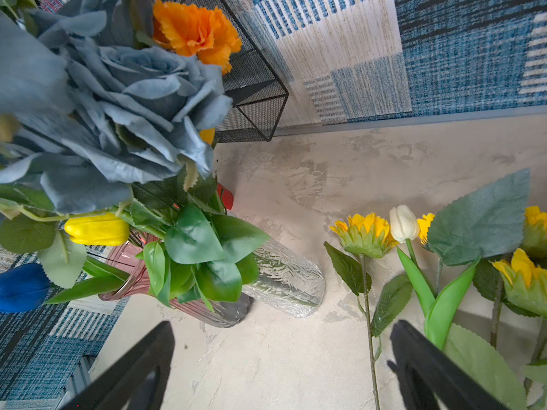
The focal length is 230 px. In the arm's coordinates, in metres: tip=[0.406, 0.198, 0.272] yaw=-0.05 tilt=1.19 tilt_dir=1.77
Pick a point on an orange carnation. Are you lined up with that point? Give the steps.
Orange carnation: pixel (193, 30)
Spot straight below the gripper: (398, 377)
Error right in the image ~ -0.035 m
Error up in the image ~ 0.177 m
Image right, in the arm's axes = (cos(yaw), sin(yaw)) = (cos(-0.05), sin(-0.05)) = (0.999, -0.050)
Image up, in the arm's axes = (-sin(yaw), cos(yaw)) = (0.050, 0.999)
Move = error right * image right + error up * image up = -0.035 * (0.999, -0.050) + 0.177 * (0.050, 0.999) = (-0.026, 0.179) m
New position = tip + move = (0.406, 0.198) + (-0.026, 0.179) = (0.380, 0.377) m
Distance to move = sqrt((-0.026)**2 + 0.179**2) = 0.181 m
Lined up (within 0.02 m)? 0.181 >= 0.02, so no
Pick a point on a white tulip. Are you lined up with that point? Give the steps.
White tulip: pixel (404, 229)
Spot straight below the gripper: (398, 377)
Error right in the image ~ 0.055 m
Error up in the image ~ 0.138 m
Image right, in the arm's axes = (cos(yaw), sin(yaw)) = (cos(-0.05), sin(-0.05)) = (0.999, -0.050)
Image up, in the arm's axes = (-sin(yaw), cos(yaw)) = (0.050, 0.999)
Move = error right * image right + error up * image up = 0.055 * (0.999, -0.050) + 0.138 * (0.050, 0.999) = (0.062, 0.135) m
New position = tip + move = (0.406, 0.198) + (0.062, 0.135) = (0.468, 0.333) m
Distance to move = sqrt(0.062**2 + 0.135**2) = 0.149 m
Lined up (within 0.02 m)? 0.149 >= 0.02, so no
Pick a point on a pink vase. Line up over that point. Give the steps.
Pink vase: pixel (230, 312)
Spot straight below the gripper: (398, 377)
Error right in the image ~ -0.240 m
Error up in the image ~ 0.086 m
Image right, in the arm's axes = (cos(yaw), sin(yaw)) = (cos(-0.05), sin(-0.05)) = (0.999, -0.050)
Image up, in the arm's axes = (-sin(yaw), cos(yaw)) = (0.050, 0.999)
Move = error right * image right + error up * image up = -0.240 * (0.999, -0.050) + 0.086 * (0.050, 0.999) = (-0.235, 0.098) m
New position = tip + move = (0.406, 0.198) + (-0.235, 0.098) = (0.171, 0.296) m
Distance to move = sqrt((-0.235)**2 + 0.098**2) = 0.255 m
Lined up before the move (within 0.02 m)? 0.255 >= 0.02, so no
